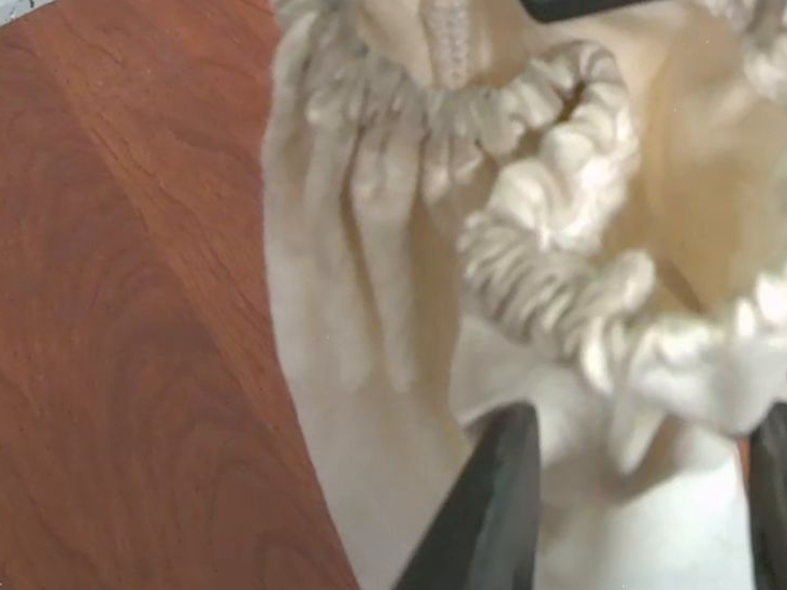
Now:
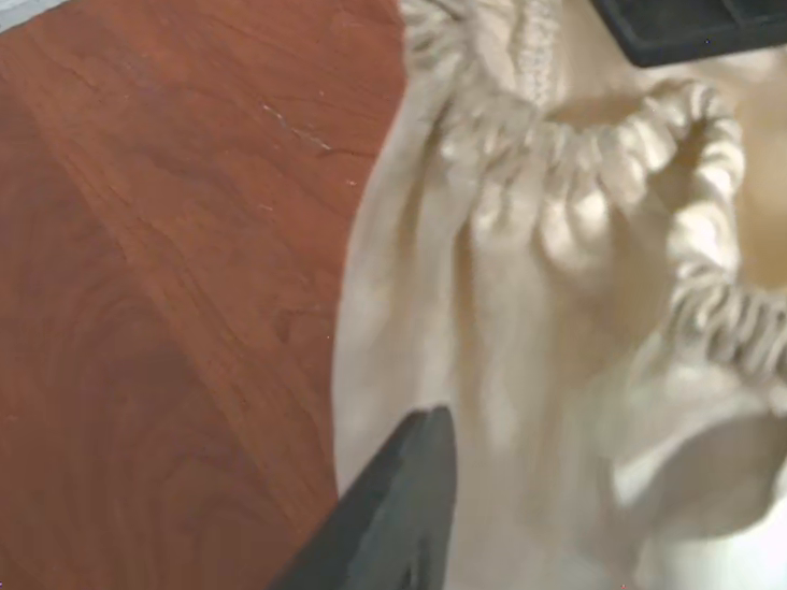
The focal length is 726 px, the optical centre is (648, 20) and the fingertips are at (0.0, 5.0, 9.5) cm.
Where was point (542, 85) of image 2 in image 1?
[460, 49]
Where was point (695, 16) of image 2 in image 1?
out of view
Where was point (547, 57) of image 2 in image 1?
[462, 19]
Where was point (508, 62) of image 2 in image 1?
[416, 26]
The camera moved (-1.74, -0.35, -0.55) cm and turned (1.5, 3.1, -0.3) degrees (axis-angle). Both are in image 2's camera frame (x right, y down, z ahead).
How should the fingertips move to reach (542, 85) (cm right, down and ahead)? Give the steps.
Match in image 1: (460, 49)
Lens distortion: small
Corrected for the turn = (460, 49) rotated by (-1.5, -3.1, 0.3) degrees = (417, 68)
Parallax in x = 417 - 542 = -125 px
Pixels from centre = 417 - 648 = -231 px
Depth = (focal length × move right - pixels from centre × move ahead) / parallax = (726 × (-1.74) - (-231) × (-0.55)) / (-125) = (-1263.24 - 127.05) / (-125) = -1390.29 / (-125) = 11.1 cm
Right of the camera = (x - centre x) × depth / focal length = (542 - 648) × 11.1 / 726 = -1.6 cm
Down from the camera = (y - centre y) × depth / focal length = (85 - 20) × 11.1 / 726 = 1.0 cm
From the fingertips = (right, down, depth) - fingertips = (-1.6, 1.0, 11.1) - (0.0, 5.0, 9.5) = (-1.6, -4.0, 1.6) cm
If I closed now, would that point be between the fingertips? no
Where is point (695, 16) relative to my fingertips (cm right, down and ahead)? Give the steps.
Match in image 1: out of view, so can't triangulate
Estimated depth ≈ 9.2 cm
Right of the camera = (x - centre x) × depth / focal length = (695 - 648) × 9.2 / 726 = 0.6 cm
Down from the camera = (y - centre y) × depth / focal length = (16 - 20) × 9.2 / 726 = -0.1 cm
From the fingertips = (right, down, depth) - fingertips = (0.6, -0.1, 9.2) - (0.0, 5.0, 9.5) = (0.6, -5.1, -0.3) cm
If I closed now, would that point be between the fingertips? no
